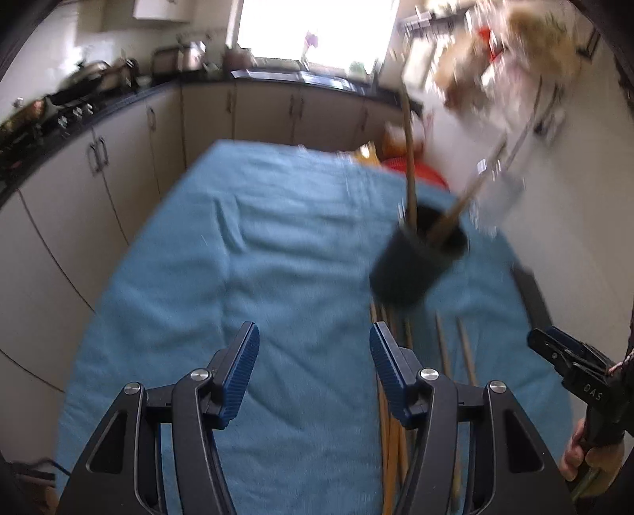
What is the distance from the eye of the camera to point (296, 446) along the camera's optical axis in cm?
15.4

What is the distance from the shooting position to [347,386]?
200mm

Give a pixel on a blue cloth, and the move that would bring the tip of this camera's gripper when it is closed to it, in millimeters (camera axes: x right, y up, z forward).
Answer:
[246, 254], offset (-80, 46, 146)

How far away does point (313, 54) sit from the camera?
1333 millimetres

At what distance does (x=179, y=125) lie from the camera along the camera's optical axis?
1160 millimetres

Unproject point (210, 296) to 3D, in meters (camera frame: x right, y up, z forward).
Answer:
(-0.106, -0.033, 0.230)

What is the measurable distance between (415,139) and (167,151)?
139.0cm

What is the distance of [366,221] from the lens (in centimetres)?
36.7

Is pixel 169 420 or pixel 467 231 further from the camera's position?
pixel 467 231

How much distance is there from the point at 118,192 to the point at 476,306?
1.278 meters

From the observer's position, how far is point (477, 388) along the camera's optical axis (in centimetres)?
6.7

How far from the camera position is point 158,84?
873 millimetres

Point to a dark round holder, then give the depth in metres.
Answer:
(416,262), 0.212 metres

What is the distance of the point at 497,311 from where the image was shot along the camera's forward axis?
0.976ft

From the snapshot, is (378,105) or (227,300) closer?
(227,300)

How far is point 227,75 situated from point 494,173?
4.839 ft

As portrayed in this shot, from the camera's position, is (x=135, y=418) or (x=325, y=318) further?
(x=325, y=318)

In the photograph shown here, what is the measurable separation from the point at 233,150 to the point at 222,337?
40.4cm

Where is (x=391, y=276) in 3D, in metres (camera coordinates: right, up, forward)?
(0.078, -0.013, 0.243)
